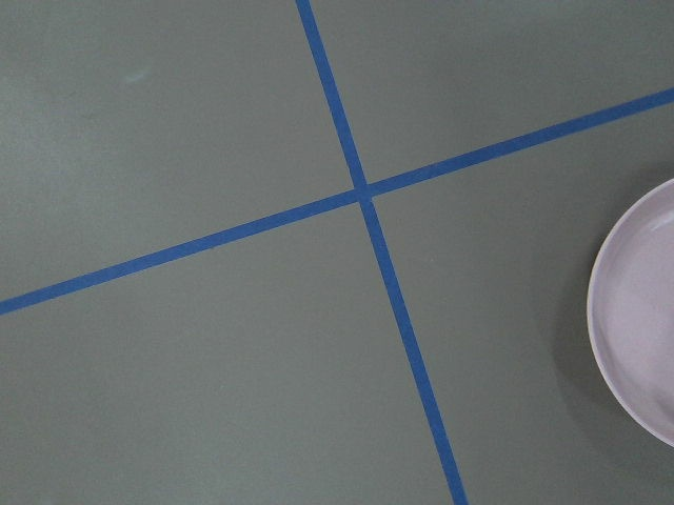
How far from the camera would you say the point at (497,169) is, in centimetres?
36.5 cm

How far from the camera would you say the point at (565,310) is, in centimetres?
35.8 cm

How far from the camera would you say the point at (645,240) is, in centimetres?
34.9 cm

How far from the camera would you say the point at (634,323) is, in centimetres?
34.8 cm

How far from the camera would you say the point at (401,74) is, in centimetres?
37.2 cm

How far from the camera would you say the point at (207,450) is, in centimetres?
37.2 cm

